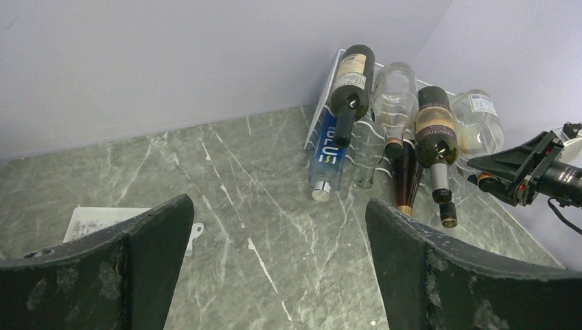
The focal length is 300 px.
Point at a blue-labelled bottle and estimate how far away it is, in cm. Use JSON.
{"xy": [326, 166], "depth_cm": 54.3}
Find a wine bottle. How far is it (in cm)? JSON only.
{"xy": [352, 85], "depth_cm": 53.4}
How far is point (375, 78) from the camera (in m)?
0.641
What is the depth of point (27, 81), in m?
0.410
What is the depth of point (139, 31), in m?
0.433
